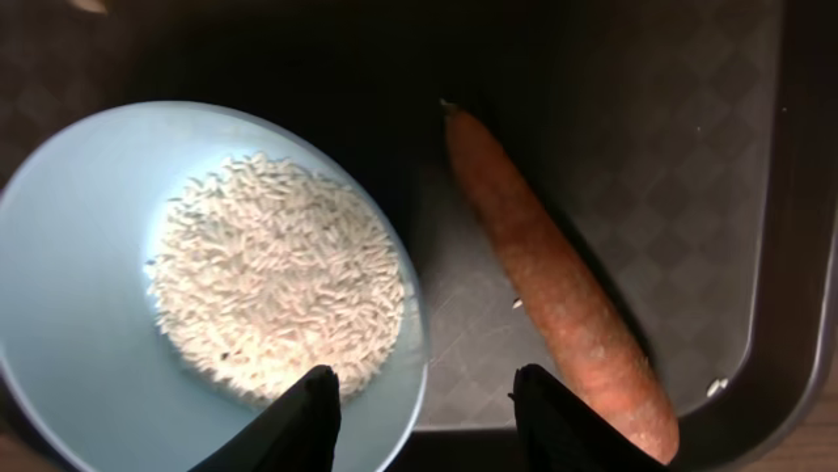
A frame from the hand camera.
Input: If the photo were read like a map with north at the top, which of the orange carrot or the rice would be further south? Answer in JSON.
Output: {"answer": "the orange carrot"}
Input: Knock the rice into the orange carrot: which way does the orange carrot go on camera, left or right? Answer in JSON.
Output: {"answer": "right"}
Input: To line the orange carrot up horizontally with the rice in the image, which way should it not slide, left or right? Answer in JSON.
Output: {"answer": "right"}
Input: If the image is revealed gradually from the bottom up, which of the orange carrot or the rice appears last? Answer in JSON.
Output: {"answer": "the rice"}
